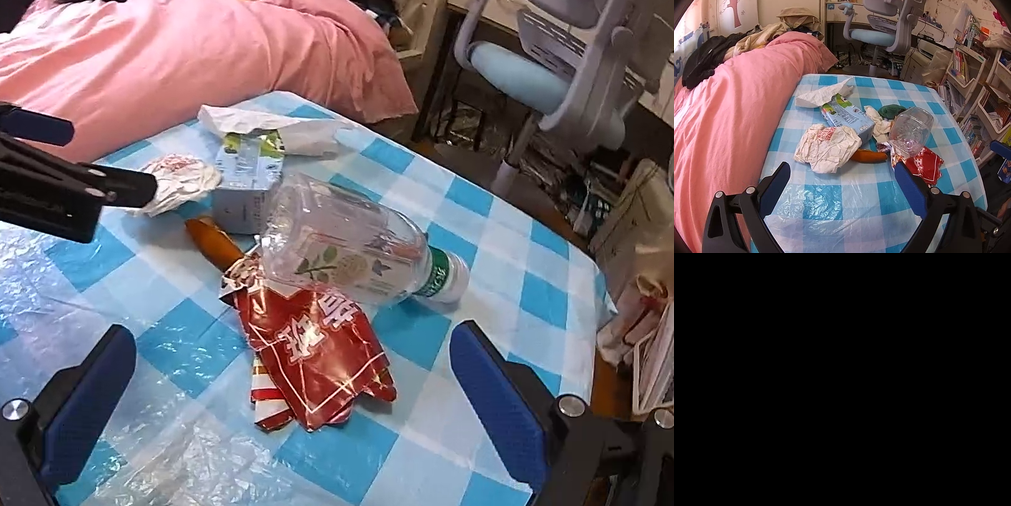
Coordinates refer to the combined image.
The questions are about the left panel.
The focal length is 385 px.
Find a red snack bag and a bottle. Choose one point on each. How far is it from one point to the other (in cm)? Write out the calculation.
Red snack bag: at (323, 357), depth ≈ 22.4 cm
Bottle: at (355, 251), depth ≈ 24.1 cm
Gap in the image plane ≈ 6.7 cm
Depth gap = 24.1 - 22.4 = 1.7 cm
Straight-line distance = √(gap in the image plane² + depth gap²) = √(6.7² + 1.7²) = 6.9 cm
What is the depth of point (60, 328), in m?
0.214
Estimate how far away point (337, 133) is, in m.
0.472
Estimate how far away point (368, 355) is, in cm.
22.5
